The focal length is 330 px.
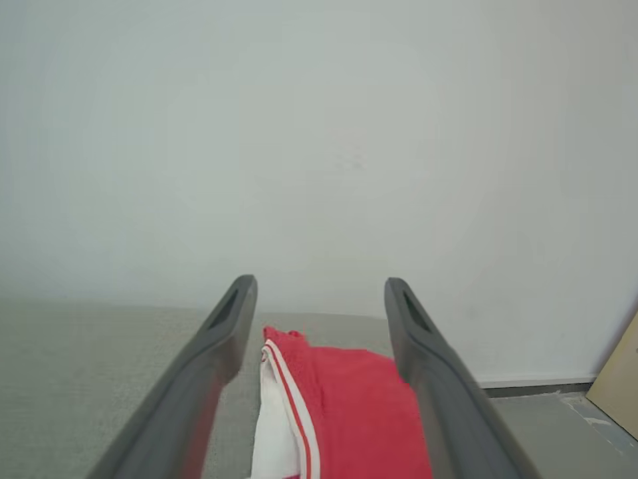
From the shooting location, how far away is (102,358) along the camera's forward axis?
282 mm

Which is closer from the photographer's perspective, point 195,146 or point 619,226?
point 195,146

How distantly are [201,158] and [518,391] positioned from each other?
98.7cm

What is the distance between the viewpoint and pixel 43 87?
43.8 centimetres

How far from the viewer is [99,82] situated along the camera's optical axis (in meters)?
0.45

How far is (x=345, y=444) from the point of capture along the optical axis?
21.7cm

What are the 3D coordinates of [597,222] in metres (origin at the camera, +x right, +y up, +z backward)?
(0.622, 0.039, -0.714)

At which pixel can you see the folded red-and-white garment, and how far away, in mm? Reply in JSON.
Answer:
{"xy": [351, 406], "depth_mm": 249}

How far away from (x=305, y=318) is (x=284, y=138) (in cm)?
27.8

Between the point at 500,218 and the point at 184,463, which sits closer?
the point at 184,463

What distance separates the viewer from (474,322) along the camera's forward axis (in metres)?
0.73

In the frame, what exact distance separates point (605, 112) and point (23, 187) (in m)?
1.01

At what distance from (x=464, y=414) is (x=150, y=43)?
550 mm

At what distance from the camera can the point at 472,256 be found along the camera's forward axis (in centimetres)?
66.9

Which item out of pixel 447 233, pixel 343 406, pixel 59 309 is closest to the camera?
pixel 343 406

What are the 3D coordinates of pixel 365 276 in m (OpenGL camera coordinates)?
(0.086, -0.070, -0.627)

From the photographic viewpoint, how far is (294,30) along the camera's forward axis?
0.48 metres

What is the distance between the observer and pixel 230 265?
1.849 feet
